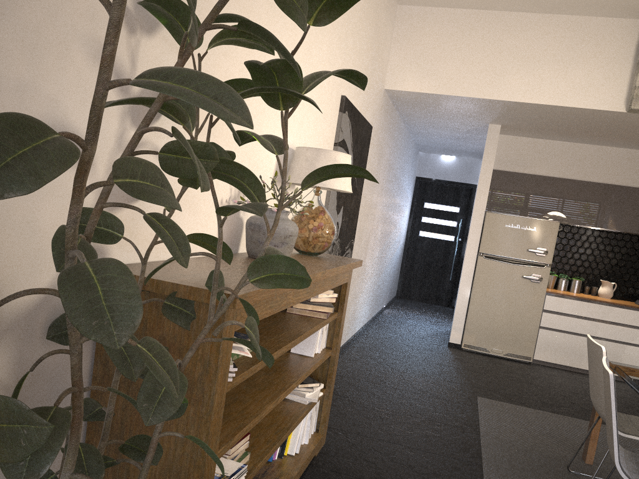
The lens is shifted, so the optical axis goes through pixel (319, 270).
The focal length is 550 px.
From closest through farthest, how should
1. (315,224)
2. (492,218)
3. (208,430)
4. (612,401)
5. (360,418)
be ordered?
(208,430) → (612,401) → (315,224) → (360,418) → (492,218)

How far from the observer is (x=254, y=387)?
245cm

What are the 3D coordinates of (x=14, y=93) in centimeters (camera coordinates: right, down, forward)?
(-69, -40, 125)

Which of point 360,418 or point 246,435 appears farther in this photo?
point 360,418

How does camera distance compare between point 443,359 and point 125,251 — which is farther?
point 443,359

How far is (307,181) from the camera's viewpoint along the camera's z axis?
1368 mm

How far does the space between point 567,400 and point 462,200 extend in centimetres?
542

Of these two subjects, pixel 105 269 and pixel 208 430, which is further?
pixel 208 430

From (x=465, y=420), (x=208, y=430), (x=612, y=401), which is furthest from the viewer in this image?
(x=465, y=420)

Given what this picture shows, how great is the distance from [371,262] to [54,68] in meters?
5.60

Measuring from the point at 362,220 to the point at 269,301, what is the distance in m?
3.86

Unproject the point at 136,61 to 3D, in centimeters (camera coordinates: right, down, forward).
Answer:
(-55, -62, 165)

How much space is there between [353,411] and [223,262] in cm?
227

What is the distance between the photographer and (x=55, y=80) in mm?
1354

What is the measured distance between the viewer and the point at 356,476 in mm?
3074

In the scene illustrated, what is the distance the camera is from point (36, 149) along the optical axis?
546 mm

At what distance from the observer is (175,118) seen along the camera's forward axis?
3.81ft

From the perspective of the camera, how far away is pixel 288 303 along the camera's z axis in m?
2.14

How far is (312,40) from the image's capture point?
10.4ft

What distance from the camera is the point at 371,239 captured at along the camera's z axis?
6.47 meters

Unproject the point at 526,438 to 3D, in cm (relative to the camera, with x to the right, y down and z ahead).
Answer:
(152, 124, 406)

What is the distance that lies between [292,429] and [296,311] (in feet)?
2.12

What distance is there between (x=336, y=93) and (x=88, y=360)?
9.08ft
